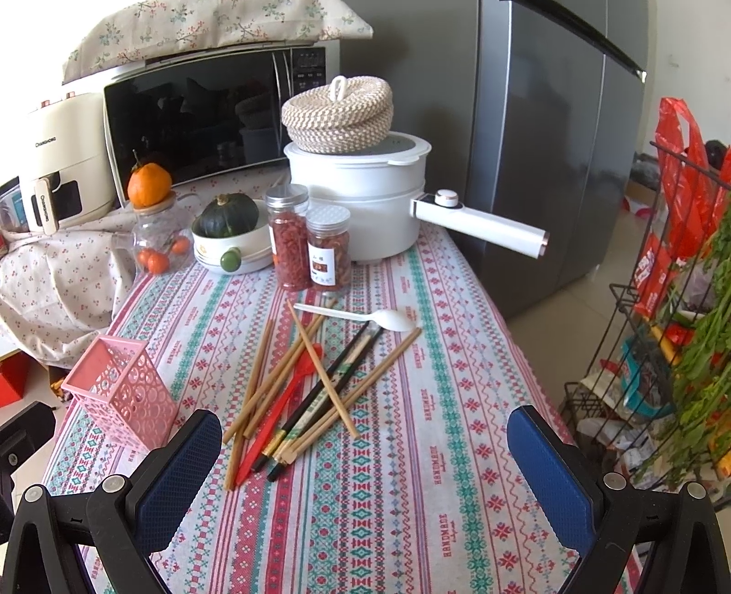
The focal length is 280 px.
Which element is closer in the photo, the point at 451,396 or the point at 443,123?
the point at 451,396

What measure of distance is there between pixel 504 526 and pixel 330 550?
0.478 feet

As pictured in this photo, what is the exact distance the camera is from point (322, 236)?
420 mm

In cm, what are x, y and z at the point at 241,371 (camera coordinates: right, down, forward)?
(-14.8, 7.5, 37.3)

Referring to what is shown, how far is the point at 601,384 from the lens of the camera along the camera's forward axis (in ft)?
1.274

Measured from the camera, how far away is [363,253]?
524 millimetres

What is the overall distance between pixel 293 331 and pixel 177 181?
0.415 m

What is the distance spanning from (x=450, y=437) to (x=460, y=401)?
48 millimetres

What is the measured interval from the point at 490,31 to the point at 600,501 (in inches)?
25.69

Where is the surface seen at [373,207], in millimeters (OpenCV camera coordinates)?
(10, -145, 473)

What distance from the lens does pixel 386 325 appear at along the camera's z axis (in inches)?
16.85

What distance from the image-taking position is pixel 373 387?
360 millimetres

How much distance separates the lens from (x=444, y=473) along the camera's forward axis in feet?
0.904

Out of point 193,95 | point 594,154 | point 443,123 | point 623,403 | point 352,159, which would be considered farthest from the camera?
point 594,154

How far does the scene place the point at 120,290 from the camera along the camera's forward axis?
0.576 m

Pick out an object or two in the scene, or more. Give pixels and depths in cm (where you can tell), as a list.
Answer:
- green squash [229, 229]: 49.0 cm
- wire rack [663, 320]
- white plastic spoon [366, 316]: 44.4 cm
- red plastic spoon [277, 412]: 32.3 cm
- white electric pot [361, 201]: 46.6 cm

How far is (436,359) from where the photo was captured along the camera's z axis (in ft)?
1.284
